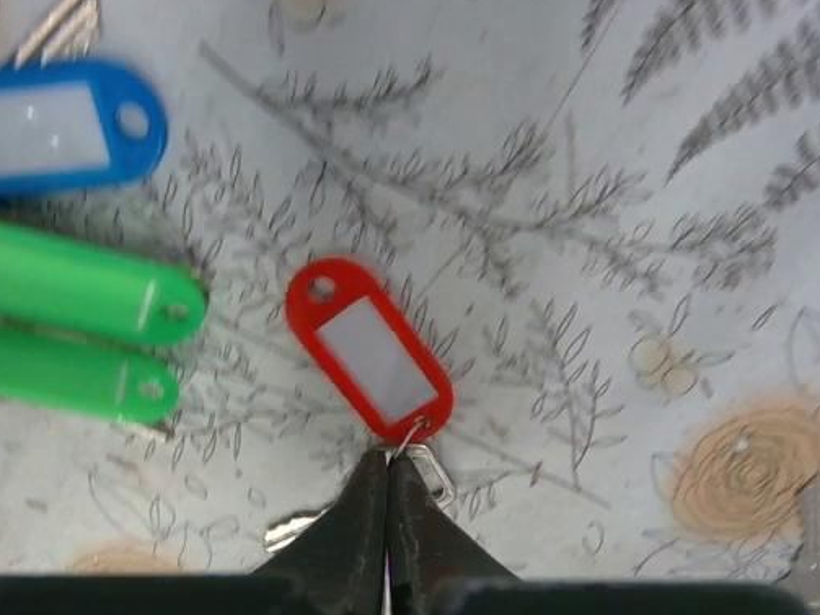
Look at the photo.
Suppose something hits the blue tag at [62, 126] on the side opposite the red-tagged key at [341, 314]. Does the blue tag at [62, 126] move left or right in the image?
Answer:
Right.
In a pixel editor, which arrow, left or right, would you hold to drag a marker placed on the red-tagged key at [341, 314] over to the blue tag at [62, 126]?
Answer:
Left.
After mirroring the image top-to-bottom, which would appear higher, the red-tagged key at [341, 314] or the blue tag at [62, 126]?
Answer:
The red-tagged key.
